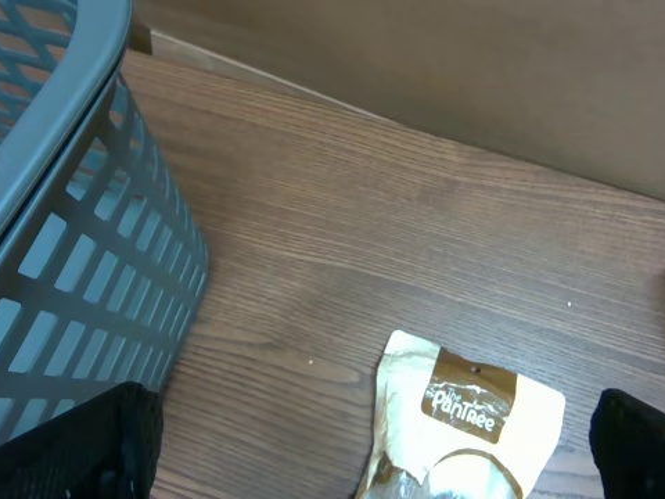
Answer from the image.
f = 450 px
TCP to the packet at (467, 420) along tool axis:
19 cm.
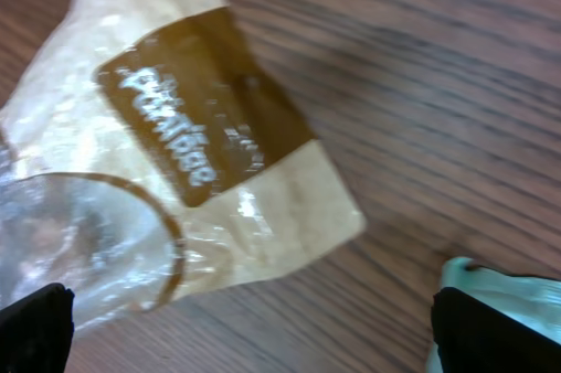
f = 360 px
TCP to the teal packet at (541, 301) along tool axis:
3 cm.
